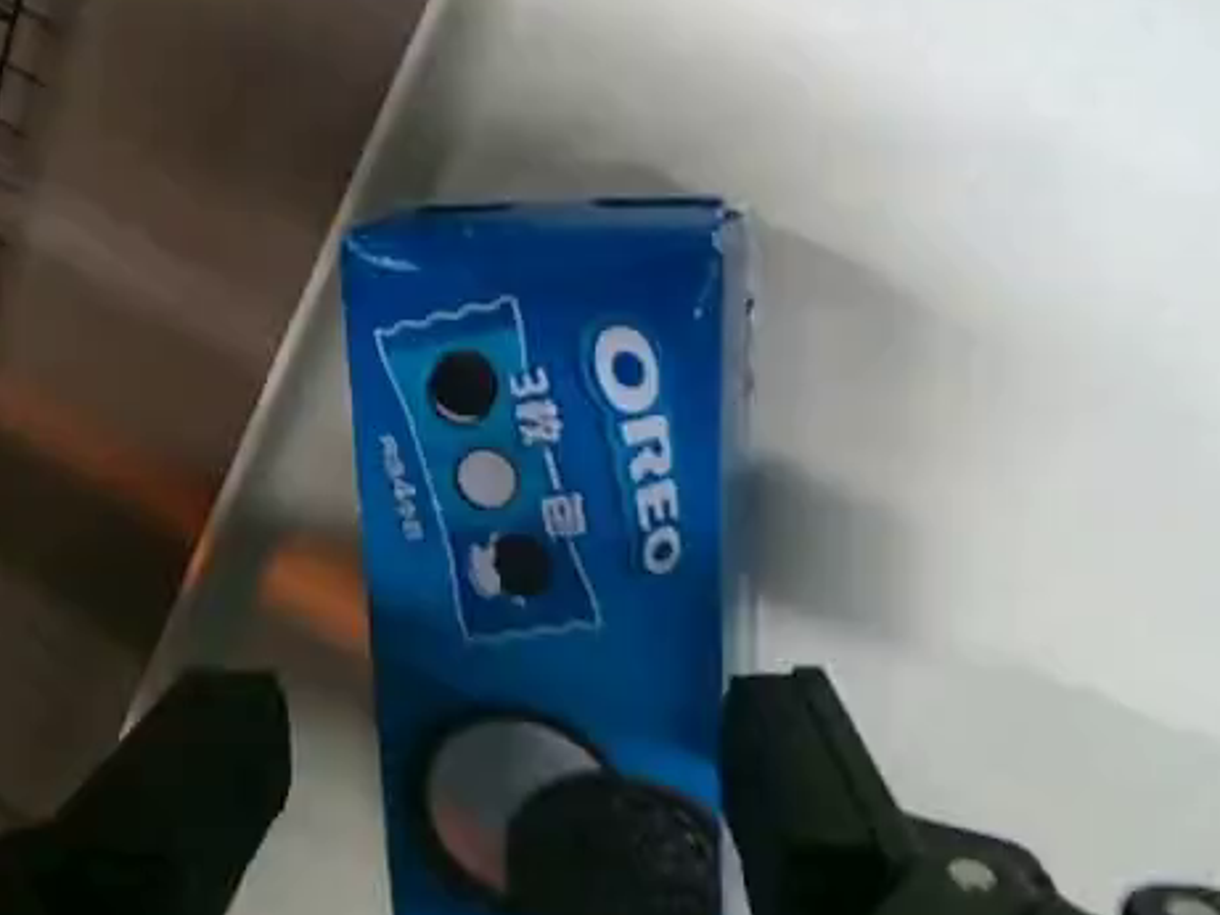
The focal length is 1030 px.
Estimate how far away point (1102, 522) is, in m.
0.20
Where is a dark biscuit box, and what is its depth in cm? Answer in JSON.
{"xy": [543, 350], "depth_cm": 15.2}
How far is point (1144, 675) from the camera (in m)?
0.20
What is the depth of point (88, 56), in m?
0.22
